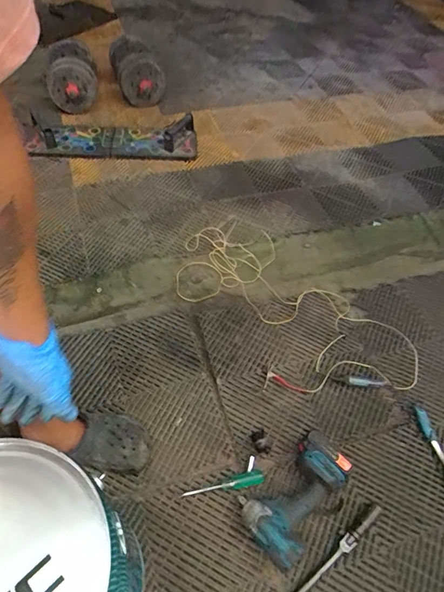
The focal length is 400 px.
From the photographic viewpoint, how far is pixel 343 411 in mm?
934

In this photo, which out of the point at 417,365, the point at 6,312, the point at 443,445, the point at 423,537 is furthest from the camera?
the point at 417,365

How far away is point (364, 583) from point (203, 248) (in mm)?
897

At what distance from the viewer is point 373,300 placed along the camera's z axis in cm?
115.3

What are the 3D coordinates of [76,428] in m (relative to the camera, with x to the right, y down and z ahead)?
(-0.296, 0.270, 0.814)

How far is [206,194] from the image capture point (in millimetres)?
1383

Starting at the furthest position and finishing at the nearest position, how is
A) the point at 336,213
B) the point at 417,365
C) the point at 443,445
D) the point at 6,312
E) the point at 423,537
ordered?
the point at 336,213 > the point at 417,365 > the point at 443,445 > the point at 423,537 > the point at 6,312

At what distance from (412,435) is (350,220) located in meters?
0.75

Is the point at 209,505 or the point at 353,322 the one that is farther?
the point at 353,322

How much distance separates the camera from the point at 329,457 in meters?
0.81

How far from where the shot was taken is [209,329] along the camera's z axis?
1072 mm

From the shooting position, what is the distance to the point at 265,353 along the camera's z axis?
3.354 feet

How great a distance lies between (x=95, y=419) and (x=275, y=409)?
1.330ft

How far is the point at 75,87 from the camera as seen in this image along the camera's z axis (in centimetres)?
158.5

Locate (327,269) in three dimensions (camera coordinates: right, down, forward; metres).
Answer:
(0.327, -0.083, 1.241)

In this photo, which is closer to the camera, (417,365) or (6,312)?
(6,312)

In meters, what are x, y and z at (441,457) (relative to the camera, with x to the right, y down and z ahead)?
(0.484, 0.356, 0.880)

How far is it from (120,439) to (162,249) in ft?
1.94

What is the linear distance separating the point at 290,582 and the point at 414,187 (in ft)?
4.52

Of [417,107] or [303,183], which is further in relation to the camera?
[417,107]

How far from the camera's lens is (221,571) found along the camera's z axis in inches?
29.50

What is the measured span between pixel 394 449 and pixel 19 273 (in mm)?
863

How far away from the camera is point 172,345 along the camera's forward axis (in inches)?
40.71
